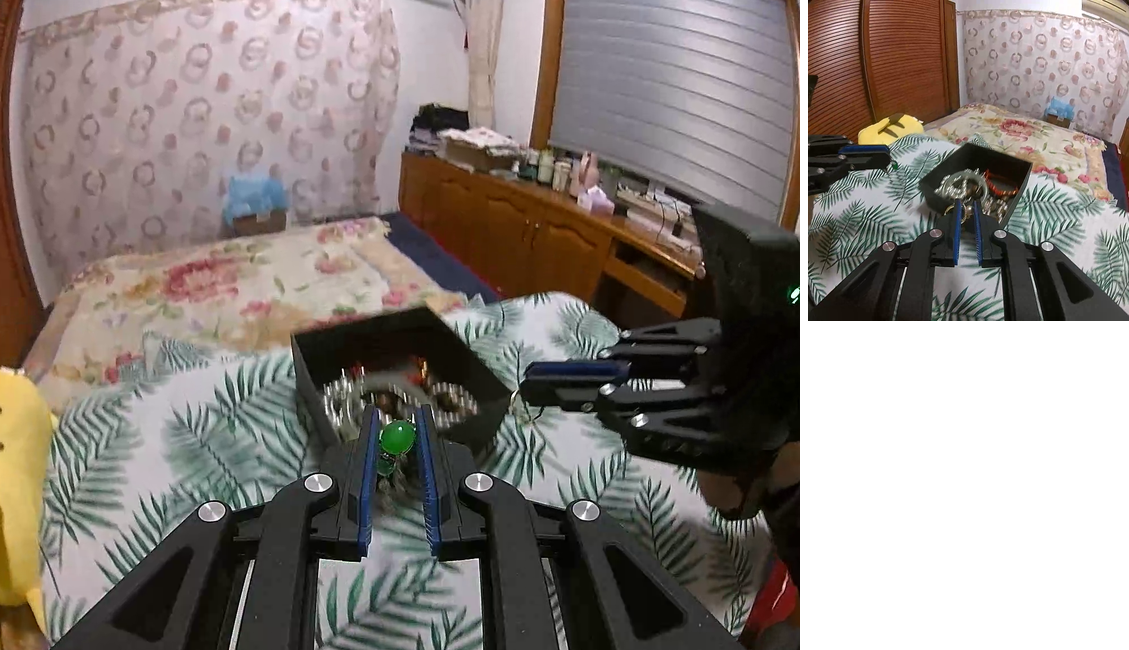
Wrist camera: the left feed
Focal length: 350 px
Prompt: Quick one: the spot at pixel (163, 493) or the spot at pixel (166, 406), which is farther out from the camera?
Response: For the spot at pixel (166, 406) versus the spot at pixel (163, 493), the deeper object is the spot at pixel (166, 406).

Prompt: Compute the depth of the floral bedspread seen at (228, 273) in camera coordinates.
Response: Relative to the camera, the floral bedspread seen at (228, 273) sits at a depth of 41 inches.

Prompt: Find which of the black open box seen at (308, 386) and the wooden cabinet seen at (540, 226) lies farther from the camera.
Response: Of the black open box seen at (308, 386) and the wooden cabinet seen at (540, 226), the one with the larger depth is the wooden cabinet.

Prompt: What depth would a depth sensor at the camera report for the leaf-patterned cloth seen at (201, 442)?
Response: Seen from the camera, the leaf-patterned cloth seen at (201, 442) lies at a depth of 9 inches.

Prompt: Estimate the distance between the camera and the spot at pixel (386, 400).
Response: In this image, the depth of the spot at pixel (386, 400) is roughly 10 inches.

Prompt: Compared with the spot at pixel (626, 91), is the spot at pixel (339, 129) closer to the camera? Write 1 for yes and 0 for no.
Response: 0

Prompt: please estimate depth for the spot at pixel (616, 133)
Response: In camera coordinates, the spot at pixel (616, 133) has a depth of 52 inches.

